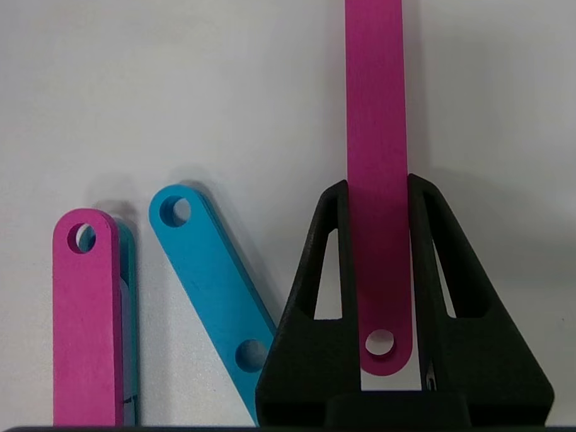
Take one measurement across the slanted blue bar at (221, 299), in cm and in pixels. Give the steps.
Actual span ≈ 1.9 cm
Endpoints: (197, 313), (252, 284)
Apparent span = √((252 − 197)² + (313 − 284)²) = 62 px
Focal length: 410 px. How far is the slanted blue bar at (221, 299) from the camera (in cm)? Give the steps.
Distance = focal length × actual span / apparent span = 410 × 1.9 / 62 = 12.6 cm
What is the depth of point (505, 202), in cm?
12.8
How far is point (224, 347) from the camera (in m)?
0.124
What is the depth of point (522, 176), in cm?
12.9
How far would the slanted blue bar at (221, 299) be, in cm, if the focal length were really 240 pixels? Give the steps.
Distance = focal length × actual span / apparent span = 240 × 1.9 / 62 = 7.4 cm
